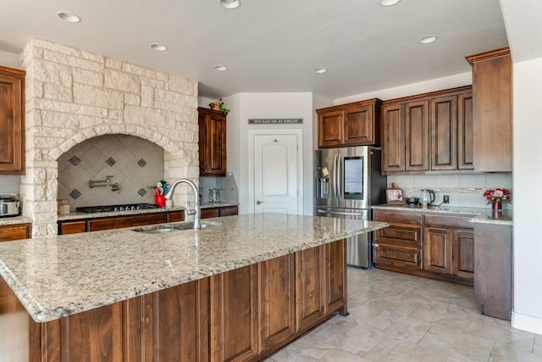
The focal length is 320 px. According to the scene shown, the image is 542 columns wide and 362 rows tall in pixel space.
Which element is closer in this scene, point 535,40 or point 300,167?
point 535,40

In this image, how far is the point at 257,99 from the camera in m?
5.03

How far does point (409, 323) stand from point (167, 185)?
3495 mm

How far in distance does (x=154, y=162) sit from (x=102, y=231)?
253 cm

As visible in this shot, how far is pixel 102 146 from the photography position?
13.5 ft

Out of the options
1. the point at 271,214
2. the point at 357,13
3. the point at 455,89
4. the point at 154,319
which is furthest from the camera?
the point at 455,89

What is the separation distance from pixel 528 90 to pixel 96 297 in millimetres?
3274

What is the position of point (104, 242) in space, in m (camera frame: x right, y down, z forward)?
(-1.00, 0.37, 1.91)

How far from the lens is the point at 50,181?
3193 millimetres

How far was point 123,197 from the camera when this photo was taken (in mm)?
4328

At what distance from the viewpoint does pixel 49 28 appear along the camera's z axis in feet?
9.43

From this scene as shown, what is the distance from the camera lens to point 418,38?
3.10 metres

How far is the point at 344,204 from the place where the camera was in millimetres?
4621

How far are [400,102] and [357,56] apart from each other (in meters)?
1.19

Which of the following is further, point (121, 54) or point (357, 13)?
point (121, 54)

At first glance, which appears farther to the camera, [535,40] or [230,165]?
[230,165]

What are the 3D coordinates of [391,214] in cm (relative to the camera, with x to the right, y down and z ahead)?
(162, 45, 426)

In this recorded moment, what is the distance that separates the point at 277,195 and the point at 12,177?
332cm

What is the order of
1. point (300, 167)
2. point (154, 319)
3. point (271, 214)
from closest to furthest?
point (154, 319) → point (271, 214) → point (300, 167)

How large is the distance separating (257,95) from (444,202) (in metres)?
3.14

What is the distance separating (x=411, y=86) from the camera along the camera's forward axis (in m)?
4.68

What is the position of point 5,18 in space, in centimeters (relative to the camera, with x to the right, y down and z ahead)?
(-224, -137, 268)

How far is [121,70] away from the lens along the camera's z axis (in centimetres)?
368
